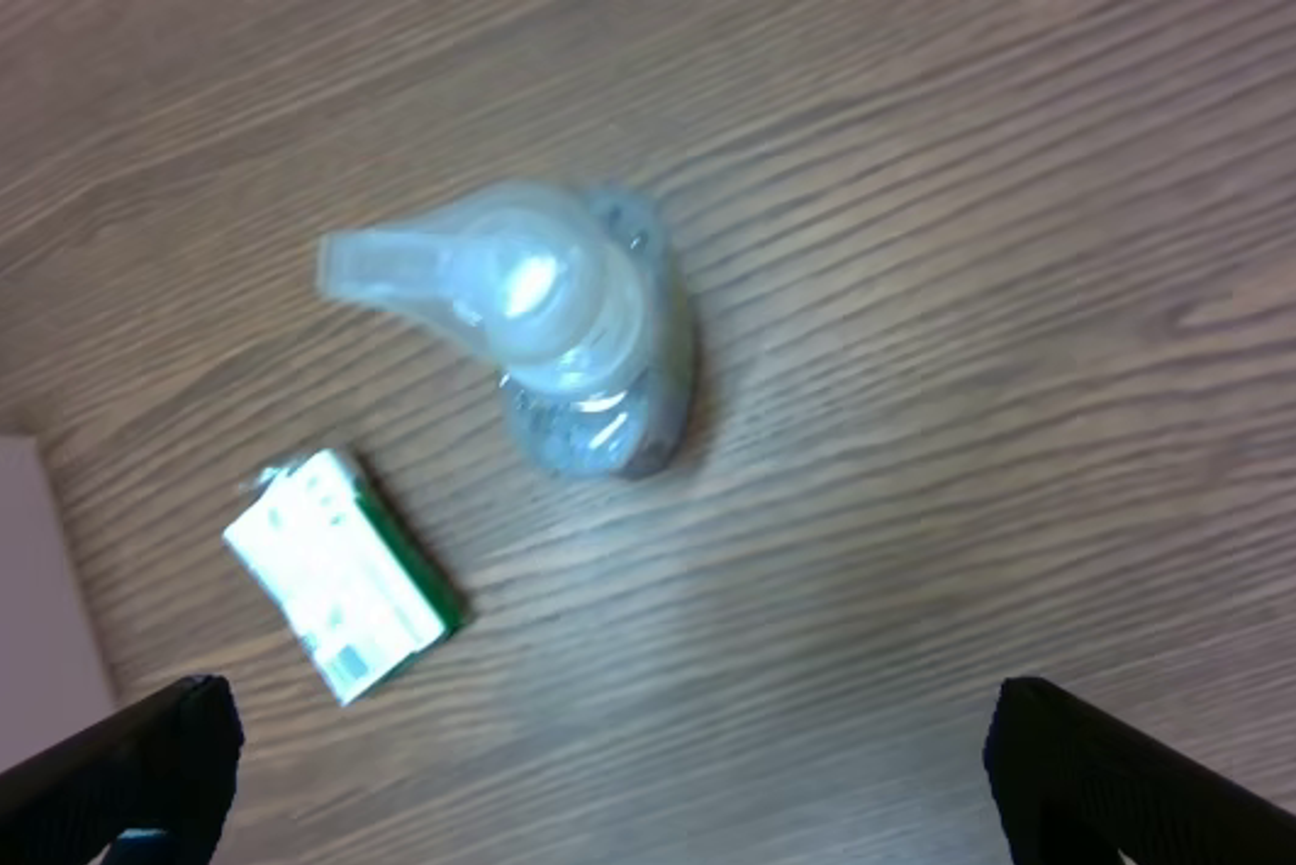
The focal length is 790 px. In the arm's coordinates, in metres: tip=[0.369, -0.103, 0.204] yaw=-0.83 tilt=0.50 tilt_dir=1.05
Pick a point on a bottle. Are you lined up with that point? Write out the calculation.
Bottle: pixel (524, 269)
Where the gripper would land: (696, 550)
Error right in the image ~ -0.024 m
Error up in the image ~ 0.070 m
Image right, in the arm's axes = (cos(yaw), sin(yaw)) = (cos(-0.83), sin(-0.83)) = (0.675, -0.738)
Image up, in the arm's axes = (-sin(yaw), cos(yaw)) = (0.738, 0.675)
Move = error right * image right + error up * image up = -0.024 * (0.675, -0.738) + 0.070 * (0.738, 0.675) = (0.035, 0.065) m
New position = tip + move = (0.369, -0.103) + (0.035, 0.065) = (0.404, -0.038) m
Length of the move = sqrt(0.035**2 + 0.065**2) = 0.074 m
Lined up (within 0.02 m)? 0.074 >= 0.02, so no
